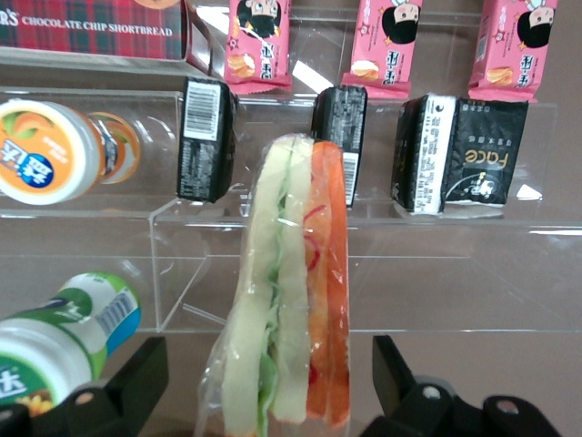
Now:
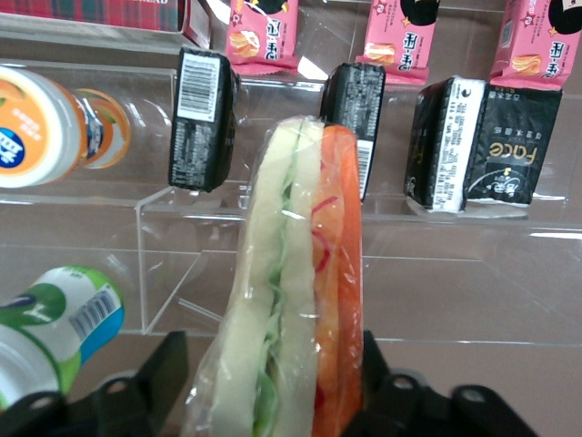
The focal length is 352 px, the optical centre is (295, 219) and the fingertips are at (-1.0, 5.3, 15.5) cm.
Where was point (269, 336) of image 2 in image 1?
[269, 324]
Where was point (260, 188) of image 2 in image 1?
[259, 199]
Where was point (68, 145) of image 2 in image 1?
[90, 166]
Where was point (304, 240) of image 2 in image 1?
[297, 244]
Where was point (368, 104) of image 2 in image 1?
[353, 120]
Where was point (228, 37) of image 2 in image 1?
[226, 60]
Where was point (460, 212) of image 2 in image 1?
[439, 214]
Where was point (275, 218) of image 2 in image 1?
[272, 225]
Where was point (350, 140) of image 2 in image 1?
[336, 154]
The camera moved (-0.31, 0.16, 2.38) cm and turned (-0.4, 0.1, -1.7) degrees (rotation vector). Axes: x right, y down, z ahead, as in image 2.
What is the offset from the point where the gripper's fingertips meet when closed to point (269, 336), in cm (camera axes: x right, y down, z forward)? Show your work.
In image 1: (269, 324)
Lens distortion: small
Corrected for the turn = (269, 324) rotated by (0.4, -0.1, 1.7) degrees = (265, 321)
Shift in y = 321 − 336 = -15 px
Pixels from centre = 321 − 219 = 102 px
Depth = (focal length × move down − pixels from centre × move ahead) ÷ shift = (352 × 0.16 − 102 × 2.38) ÷ (-15) = (56.32 − 242.76) ÷ (-15) = -186.44 ÷ (-15) = 12.4 cm
Right of the camera = (x − centre x) × depth ÷ focal length = (269 − 295) × 12.4 ÷ 352 = -0.9 cm
Down from the camera = (y − centre y) × depth ÷ focal length = (336 − 219) × 12.4 ÷ 352 = 4.1 cm
Offset = (right, down, depth) − fingertips = (-0.9, 4.1, 12.4) − (-1.0, 5.3, 15.5) = (0.1, -1.2, -3.1) cm
Is that point where the fingertips would close? maybe
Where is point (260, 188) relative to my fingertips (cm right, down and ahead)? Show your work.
In image 1: (259, 199)
Lens distortion: small
Corrected for the turn = (259, 199) rotated by (0.4, -0.1, 1.7) degrees = (259, 195)
Shift in y = 195 − 188 = 7 px, too small to triangulate
Depth by eye ≈ 15.0 cm
Right of the camera = (x − centre x) × depth ÷ focal length = (260 − 295) × 15.0 ÷ 352 = -1.5 cm
Down from the camera = (y − centre y) × depth ÷ focal length = (188 − 219) × 15.0 ÷ 352 = -1.3 cm
Offset = (right, down, depth) − fingertips = (-1.5, -1.3, 15.0) − (-1.0, 5.3, 15.5) = (-0.5, -6.6, -0.5) cm
Is that point where the fingertips would close? no
